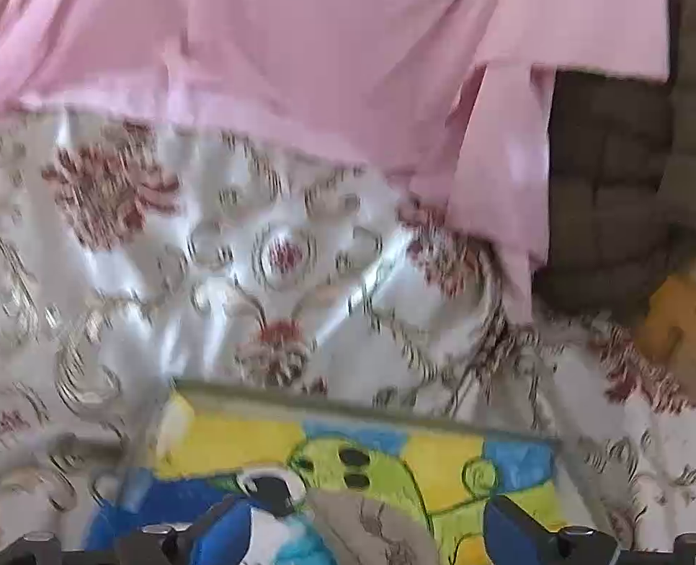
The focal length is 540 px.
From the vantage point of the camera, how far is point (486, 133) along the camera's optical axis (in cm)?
64.6

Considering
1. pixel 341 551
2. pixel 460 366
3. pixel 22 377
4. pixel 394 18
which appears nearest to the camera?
pixel 341 551

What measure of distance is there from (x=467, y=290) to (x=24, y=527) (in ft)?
1.58

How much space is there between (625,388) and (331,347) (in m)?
0.29

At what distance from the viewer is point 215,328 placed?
0.45m

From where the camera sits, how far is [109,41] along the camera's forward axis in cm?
71.4

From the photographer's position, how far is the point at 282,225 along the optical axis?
21.32 inches

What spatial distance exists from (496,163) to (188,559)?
624mm

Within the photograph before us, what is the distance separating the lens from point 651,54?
1.847 ft

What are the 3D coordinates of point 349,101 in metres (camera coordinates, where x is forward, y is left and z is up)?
(0.845, -0.001, 0.295)

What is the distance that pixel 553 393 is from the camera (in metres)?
0.54

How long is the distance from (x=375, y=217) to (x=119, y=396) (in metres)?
0.32

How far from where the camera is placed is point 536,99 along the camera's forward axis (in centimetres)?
63.6

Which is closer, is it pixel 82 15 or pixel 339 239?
pixel 339 239

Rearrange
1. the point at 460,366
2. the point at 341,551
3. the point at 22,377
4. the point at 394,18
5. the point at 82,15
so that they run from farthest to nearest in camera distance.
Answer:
1. the point at 394,18
2. the point at 82,15
3. the point at 460,366
4. the point at 22,377
5. the point at 341,551

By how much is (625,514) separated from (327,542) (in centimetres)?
25.5

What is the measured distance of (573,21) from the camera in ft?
2.00

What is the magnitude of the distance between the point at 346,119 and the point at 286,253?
1.322 feet

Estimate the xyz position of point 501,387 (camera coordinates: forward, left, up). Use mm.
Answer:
(545, -163, -108)

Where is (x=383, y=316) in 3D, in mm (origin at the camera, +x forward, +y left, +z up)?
(513, -34, -32)

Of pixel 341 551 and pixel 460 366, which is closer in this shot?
pixel 341 551

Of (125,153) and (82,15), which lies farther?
(82,15)

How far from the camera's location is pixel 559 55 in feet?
2.01
